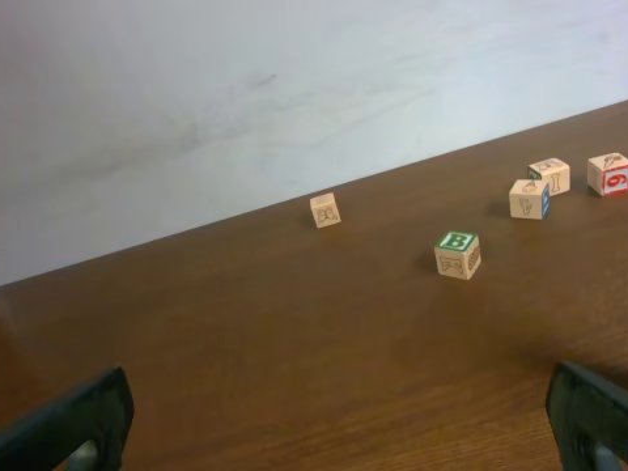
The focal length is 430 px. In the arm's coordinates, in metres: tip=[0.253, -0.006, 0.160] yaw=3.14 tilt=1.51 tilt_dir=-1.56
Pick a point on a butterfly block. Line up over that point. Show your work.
Butterfly block: pixel (455, 249)
Going straight down, the gripper lands: below the image
Gap right in the image ~ 0.066 m
Gap up in the image ~ 0.251 m
Image right, in the arm's axes = (cos(yaw), sin(yaw)) = (cos(3.14), sin(3.14)) = (-1.000, 0.002)
Image up, in the arm's axes = (-sin(yaw), cos(yaw)) = (-0.002, -1.000)
Move = gap right * image right + gap up * image up = 0.066 * (-1.000, 0.002) + 0.251 * (-0.002, -1.000) = (-0.067, -0.251) m
Goal = tip + move = (0.253, -0.006) + (-0.067, -0.251) = (0.186, -0.257) m
Length of the move = sqrt((-0.067)**2 + (-0.251)**2) = 0.260 m
Already lined up (within 0.02 m)? 0.260 >= 0.02, so no
